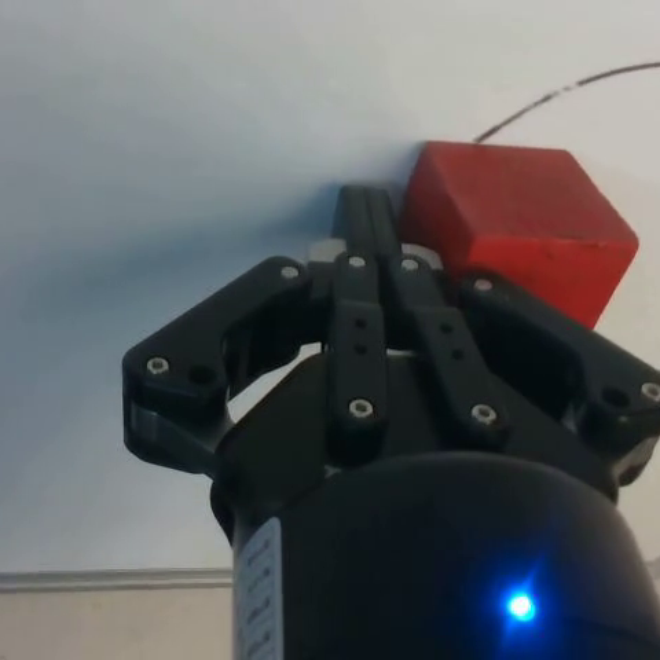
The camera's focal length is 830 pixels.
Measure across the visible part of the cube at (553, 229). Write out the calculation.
Physical size ≈ 7.1 cm
Edges: (411, 174), (631, 260)
Size in pixels = √((631 − 411)² + (260 − 174)²) = 236 px
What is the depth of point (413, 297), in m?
0.182
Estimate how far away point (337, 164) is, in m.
0.260
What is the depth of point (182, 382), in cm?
15.6
